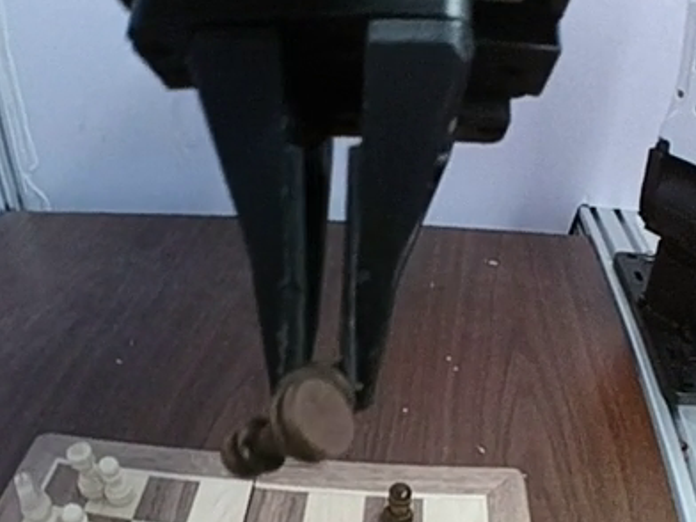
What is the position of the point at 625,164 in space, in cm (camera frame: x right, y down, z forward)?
(31.0, -10.9, 61.5)

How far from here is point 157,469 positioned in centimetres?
30.3

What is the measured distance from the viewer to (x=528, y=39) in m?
0.12

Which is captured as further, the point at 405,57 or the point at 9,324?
the point at 9,324

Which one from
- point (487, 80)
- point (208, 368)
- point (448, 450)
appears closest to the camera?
point (487, 80)

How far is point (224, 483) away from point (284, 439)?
0.728 feet

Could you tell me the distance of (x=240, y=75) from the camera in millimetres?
112

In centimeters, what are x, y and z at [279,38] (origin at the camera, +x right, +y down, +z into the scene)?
(-1.3, -4.4, 11.2)

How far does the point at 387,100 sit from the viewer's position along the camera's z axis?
0.11 m

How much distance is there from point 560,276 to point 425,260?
12.5 centimetres

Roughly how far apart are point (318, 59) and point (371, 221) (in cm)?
3.9

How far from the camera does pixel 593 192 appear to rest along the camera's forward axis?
0.64 meters

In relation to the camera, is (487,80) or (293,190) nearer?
(293,190)

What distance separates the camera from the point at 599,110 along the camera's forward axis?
0.59 metres

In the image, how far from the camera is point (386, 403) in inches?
15.14

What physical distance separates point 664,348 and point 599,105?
0.972 feet

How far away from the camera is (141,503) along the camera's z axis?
0.925ft

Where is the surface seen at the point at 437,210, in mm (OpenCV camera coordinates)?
(102, -58, 675)

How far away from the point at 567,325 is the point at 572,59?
29.0cm

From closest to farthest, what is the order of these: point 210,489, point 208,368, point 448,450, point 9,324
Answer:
point 210,489 < point 448,450 < point 208,368 < point 9,324

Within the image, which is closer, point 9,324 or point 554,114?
point 9,324

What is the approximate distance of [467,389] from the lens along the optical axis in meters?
0.39

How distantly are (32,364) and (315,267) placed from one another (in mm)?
383
